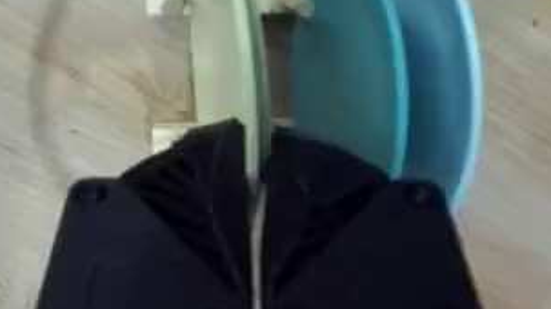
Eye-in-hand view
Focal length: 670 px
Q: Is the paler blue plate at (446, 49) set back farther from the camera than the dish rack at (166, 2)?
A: Nope
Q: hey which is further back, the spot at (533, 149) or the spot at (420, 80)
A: Between the spot at (420, 80) and the spot at (533, 149), the one that lies farther from the camera is the spot at (533, 149).
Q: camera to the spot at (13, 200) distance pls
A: The camera's distance to the spot at (13, 200) comes out to 12.7 inches.
